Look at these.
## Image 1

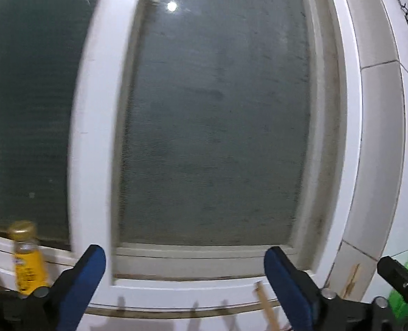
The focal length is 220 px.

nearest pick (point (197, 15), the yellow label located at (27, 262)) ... the yellow label located at (27, 262)
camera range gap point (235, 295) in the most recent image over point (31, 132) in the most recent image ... 47 millimetres
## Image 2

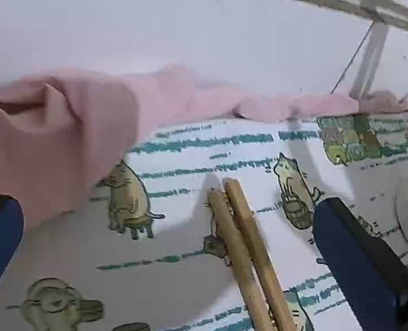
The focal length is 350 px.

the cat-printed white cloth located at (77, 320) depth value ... 130 millimetres
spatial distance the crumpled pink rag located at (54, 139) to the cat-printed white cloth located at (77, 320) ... 78 millimetres
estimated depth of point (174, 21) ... 163 millimetres
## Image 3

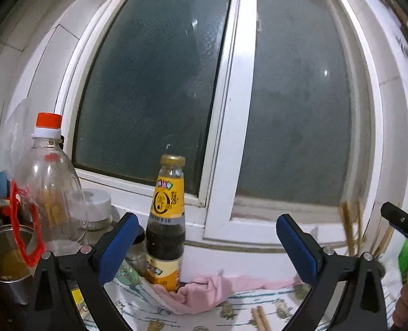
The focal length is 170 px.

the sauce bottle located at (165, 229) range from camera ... 195 millimetres
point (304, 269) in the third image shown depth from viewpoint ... 59 millimetres
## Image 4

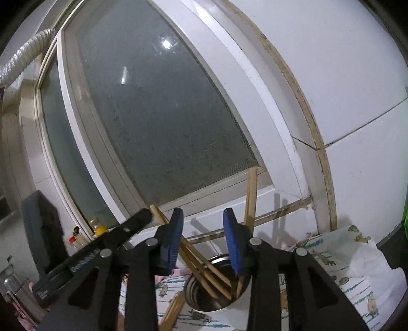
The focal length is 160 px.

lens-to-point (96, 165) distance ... 316 millimetres
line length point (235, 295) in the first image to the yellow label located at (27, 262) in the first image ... 275 millimetres
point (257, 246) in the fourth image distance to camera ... 74 millimetres
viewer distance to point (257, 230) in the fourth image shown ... 245 millimetres
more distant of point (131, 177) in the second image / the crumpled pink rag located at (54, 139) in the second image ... point (131, 177) in the second image
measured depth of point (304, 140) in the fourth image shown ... 141 millimetres
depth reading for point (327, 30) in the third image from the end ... 198 millimetres
